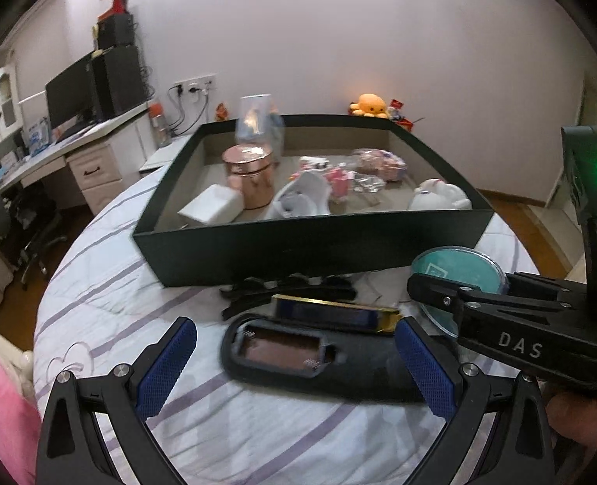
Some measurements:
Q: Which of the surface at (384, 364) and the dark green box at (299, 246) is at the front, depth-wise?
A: the surface at (384, 364)
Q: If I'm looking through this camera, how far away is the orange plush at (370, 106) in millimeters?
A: 1026 mm
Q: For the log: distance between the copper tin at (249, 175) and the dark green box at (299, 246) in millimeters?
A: 94 mm
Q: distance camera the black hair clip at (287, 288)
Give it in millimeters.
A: 159 mm
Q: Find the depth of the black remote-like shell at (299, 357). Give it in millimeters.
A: 122 mm
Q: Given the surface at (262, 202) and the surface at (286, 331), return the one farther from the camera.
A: the surface at (262, 202)
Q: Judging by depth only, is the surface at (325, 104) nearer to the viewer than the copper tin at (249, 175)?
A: no
